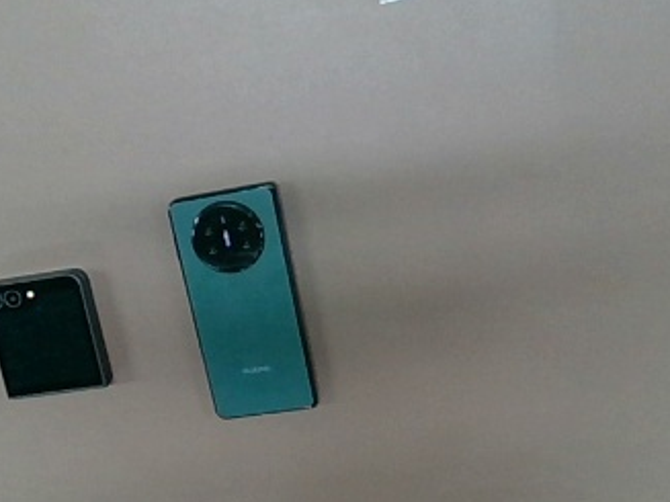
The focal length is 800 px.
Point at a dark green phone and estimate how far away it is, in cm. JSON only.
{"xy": [228, 230], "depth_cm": 50.8}
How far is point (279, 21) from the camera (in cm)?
48.3
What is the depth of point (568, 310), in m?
0.517
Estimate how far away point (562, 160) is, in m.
0.492
